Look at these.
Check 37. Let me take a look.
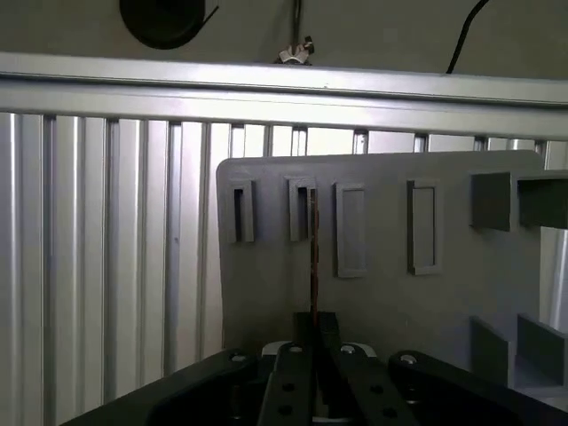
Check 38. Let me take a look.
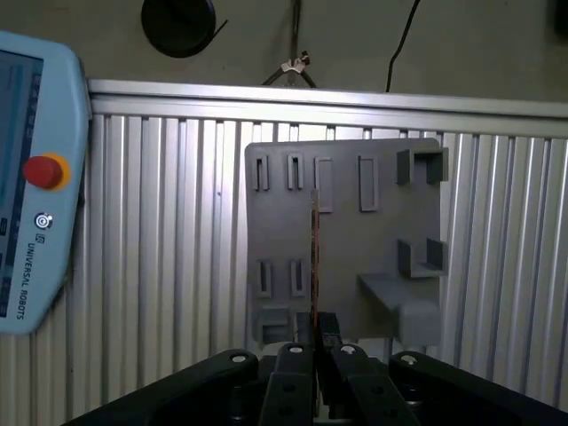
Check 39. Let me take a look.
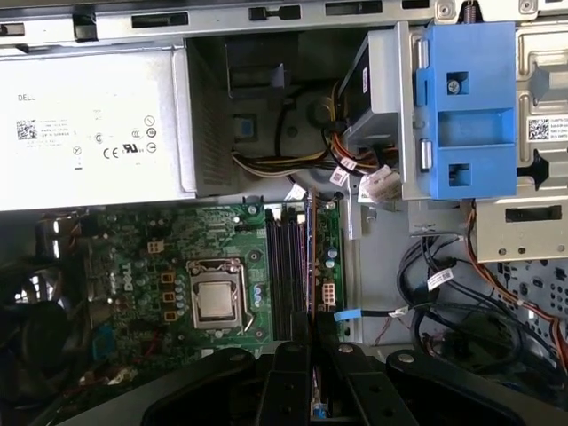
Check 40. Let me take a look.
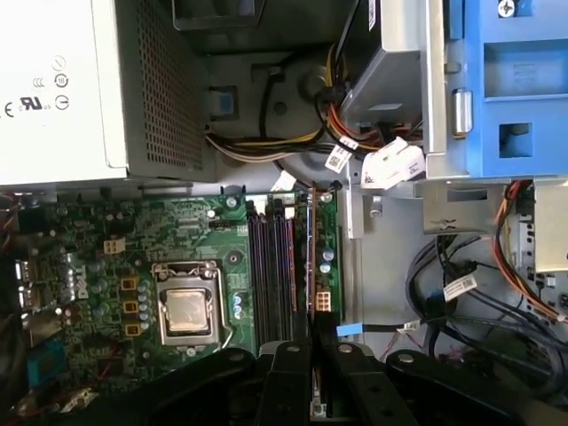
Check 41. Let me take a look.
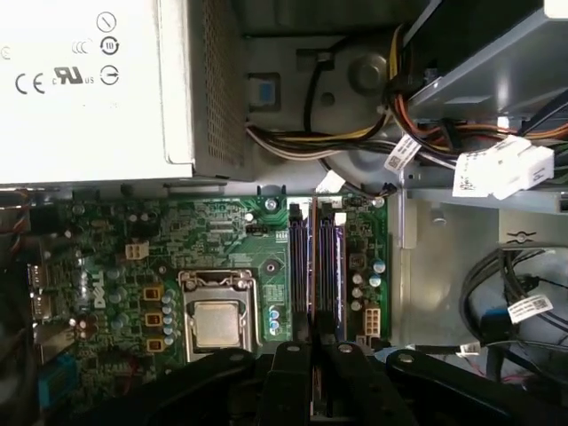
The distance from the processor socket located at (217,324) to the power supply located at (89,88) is 18cm.
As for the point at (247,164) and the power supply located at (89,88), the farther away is the point at (247,164).
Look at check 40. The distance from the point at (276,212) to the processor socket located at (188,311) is 10cm.
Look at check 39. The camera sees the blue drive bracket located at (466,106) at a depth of 16cm.
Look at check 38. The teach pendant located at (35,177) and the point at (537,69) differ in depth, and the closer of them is the teach pendant located at (35,177).
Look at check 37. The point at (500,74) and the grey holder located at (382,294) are 106cm apart.
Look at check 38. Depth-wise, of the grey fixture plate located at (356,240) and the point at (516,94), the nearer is the grey fixture plate located at (356,240).
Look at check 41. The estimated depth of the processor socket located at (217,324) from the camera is 24cm.
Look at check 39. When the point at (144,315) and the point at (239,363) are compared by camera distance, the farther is the point at (144,315).
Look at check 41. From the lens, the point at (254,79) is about 24cm away.
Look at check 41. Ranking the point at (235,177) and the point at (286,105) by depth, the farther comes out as the point at (286,105).
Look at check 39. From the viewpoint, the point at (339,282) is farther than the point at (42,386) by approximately 10cm.
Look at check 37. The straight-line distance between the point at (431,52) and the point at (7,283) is 109cm.
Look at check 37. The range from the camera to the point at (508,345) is 19cm.
